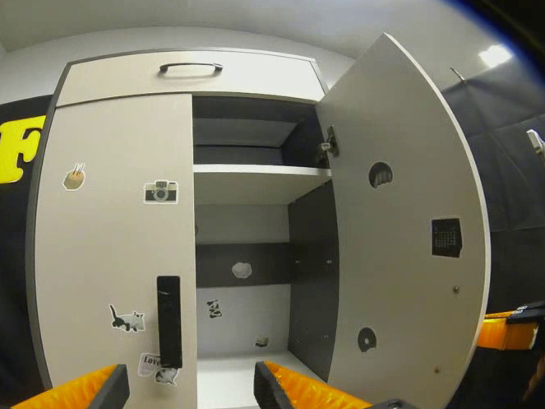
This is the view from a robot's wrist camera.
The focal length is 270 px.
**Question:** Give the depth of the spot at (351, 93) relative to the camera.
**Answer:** It's roughly 37.1 cm from the lens.

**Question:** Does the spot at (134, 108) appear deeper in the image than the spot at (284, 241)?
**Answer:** No

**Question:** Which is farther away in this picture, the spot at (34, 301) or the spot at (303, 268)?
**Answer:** The spot at (303, 268) sits farther back.

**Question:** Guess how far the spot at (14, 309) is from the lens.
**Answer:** Maybe 45.1 cm.

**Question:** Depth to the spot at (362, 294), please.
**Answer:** Approximately 35.6 cm.

